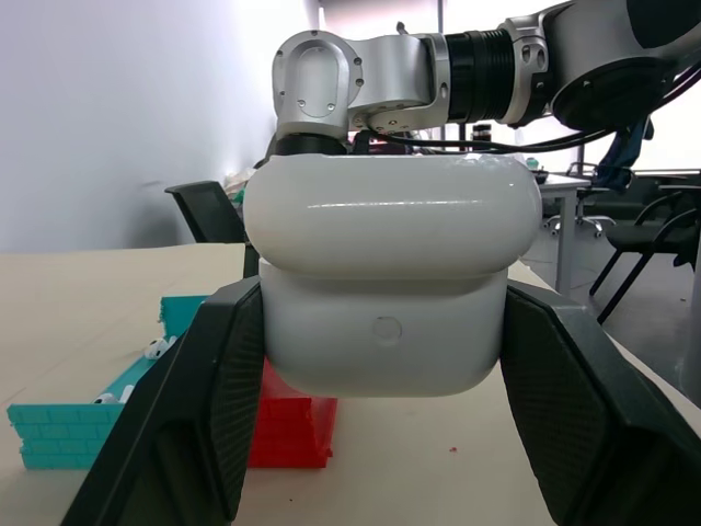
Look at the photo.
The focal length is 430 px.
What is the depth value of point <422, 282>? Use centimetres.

8.2

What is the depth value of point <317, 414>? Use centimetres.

19.9

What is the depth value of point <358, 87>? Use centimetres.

27.8

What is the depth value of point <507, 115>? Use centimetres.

29.6

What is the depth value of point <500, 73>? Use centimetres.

27.8

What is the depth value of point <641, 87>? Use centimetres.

25.6

